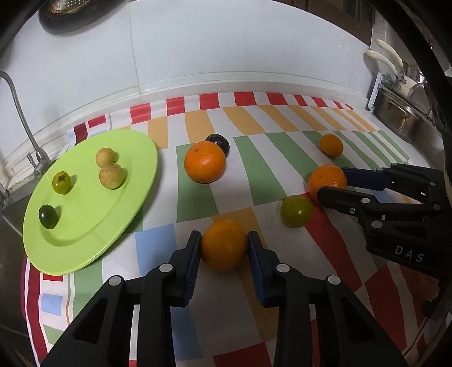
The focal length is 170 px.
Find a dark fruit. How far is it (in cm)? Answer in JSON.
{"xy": [217, 137], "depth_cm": 18.7}
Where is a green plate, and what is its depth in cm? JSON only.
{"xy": [95, 214], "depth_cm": 14.1}
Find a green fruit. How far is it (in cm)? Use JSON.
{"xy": [295, 212], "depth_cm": 12.8}
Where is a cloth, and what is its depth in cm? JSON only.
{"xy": [273, 133], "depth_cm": 24.2}
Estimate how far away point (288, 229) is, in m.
0.140
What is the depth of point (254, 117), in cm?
27.6
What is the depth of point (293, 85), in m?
0.331
